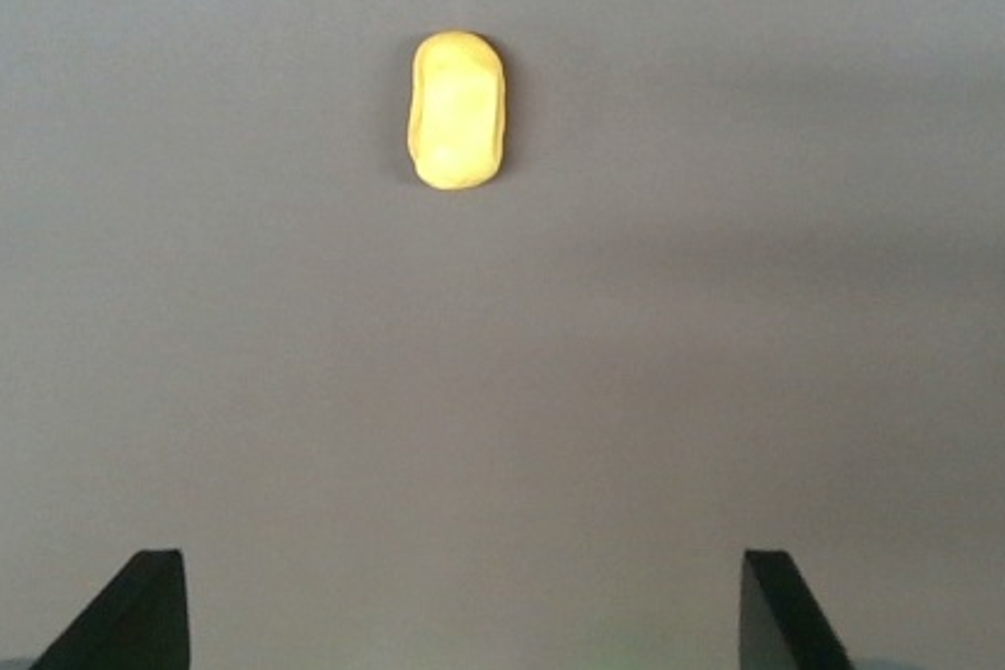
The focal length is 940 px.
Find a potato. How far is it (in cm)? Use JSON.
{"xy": [462, 112], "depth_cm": 54.0}
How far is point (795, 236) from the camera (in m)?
0.601
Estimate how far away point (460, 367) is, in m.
0.635
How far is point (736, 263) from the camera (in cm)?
60.7
